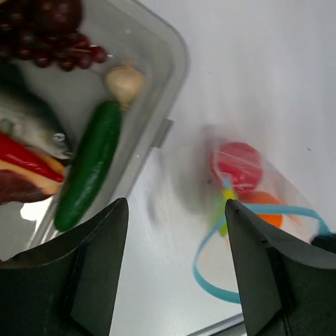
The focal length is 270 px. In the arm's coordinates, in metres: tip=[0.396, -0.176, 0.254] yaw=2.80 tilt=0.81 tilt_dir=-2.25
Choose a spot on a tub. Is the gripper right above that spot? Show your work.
Tub: at (180, 57)
Going straight down, the gripper lands at: (132, 172)
Gap right in the image ≈ 0.053 m
Gap up in the image ≈ 0.127 m
Image right, in the arm's axes = (cos(yaw), sin(yaw)) = (cos(2.80), sin(2.80)) = (-0.942, 0.335)
Image up, in the arm's axes = (-sin(yaw), cos(yaw)) = (-0.335, -0.942)
Move = gap right × image right + gap up × image up = 0.053 × (-0.942, 0.335) + 0.127 × (-0.335, -0.942) = (-0.092, -0.102) m
Target = tip + move = (0.396, -0.176) + (-0.092, -0.102) = (0.304, -0.278) m
Length of the move = √((-0.092)² + (-0.102)²) = 0.137 m
Lined up (within 0.02 m)? 0.137 ≥ 0.02, so no
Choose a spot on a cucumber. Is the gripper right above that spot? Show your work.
Cucumber: at (91, 165)
Going straight down, the gripper lands at: (132, 172)
Gap right in the image ≈ -0.042 m
Gap up in the image ≈ 0.006 m
Image right, in the arm's axes = (cos(yaw), sin(yaw)) = (cos(2.80), sin(2.80)) = (-0.942, 0.335)
Image up, in the arm's axes = (-sin(yaw), cos(yaw)) = (-0.335, -0.942)
Move = gap right × image right + gap up × image up = -0.042 × (-0.942, 0.335) + 0.006 × (-0.335, -0.942) = (0.038, -0.020) m
Target = tip + move = (0.396, -0.176) + (0.038, -0.020) = (0.434, -0.196) m
Length of the move = √(0.038² + (-0.020)²) = 0.043 m
Lined up (within 0.02 m)? 0.043 ≥ 0.02, so no
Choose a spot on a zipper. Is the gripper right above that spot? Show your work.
Zipper: at (209, 280)
Going straight down, the gripper lands at: (132, 172)
Gap right in the image ≈ 0.141 m
Gap up in the image ≈ -0.196 m
Image right, in the arm's axes = (cos(yaw), sin(yaw)) = (cos(2.80), sin(2.80)) = (-0.942, 0.335)
Image up, in the arm's axes = (-sin(yaw), cos(yaw)) = (-0.335, -0.942)
Move = gap right × image right + gap up × image up = 0.141 × (-0.942, 0.335) + (-0.196) × (-0.335, -0.942) = (-0.067, 0.232) m
Target = tip + move = (0.396, -0.176) + (-0.067, 0.232) = (0.329, 0.056) m
Length of the move = √((-0.067)² + 0.232²) = 0.241 m
Lined up (within 0.02 m)? 0.241 ≥ 0.02, so no
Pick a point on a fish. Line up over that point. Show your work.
Fish: at (6, 112)
Going straight down, the gripper lands at: (132, 172)
Gap right in the image ≈ -0.127 m
Gap up in the image ≈ 0.063 m
Image right, in the arm's axes = (cos(yaw), sin(yaw)) = (cos(2.80), sin(2.80)) = (-0.942, 0.335)
Image up, in the arm's axes = (-sin(yaw), cos(yaw)) = (-0.335, -0.942)
Move = gap right × image right + gap up × image up = -0.127 × (-0.942, 0.335) + 0.063 × (-0.335, -0.942) = (0.099, -0.102) m
Target = tip + move = (0.396, -0.176) + (0.099, -0.102) = (0.495, -0.278) m
Length of the move = √(0.099² + (-0.102)²) = 0.142 m
Lined up to begin with (within 0.02 m)? 0.142 ≥ 0.02, so no
